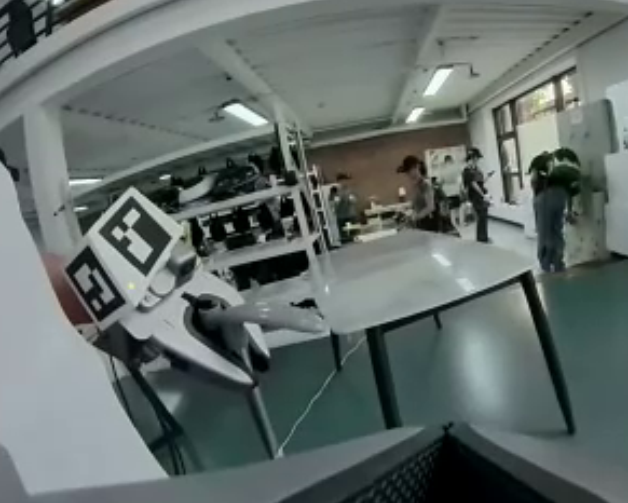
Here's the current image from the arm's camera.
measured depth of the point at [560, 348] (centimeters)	131.0
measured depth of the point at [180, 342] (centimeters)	28.9
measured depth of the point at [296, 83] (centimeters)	403.1
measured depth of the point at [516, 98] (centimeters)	404.5
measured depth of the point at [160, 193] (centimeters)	265.2
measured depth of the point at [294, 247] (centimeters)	235.0
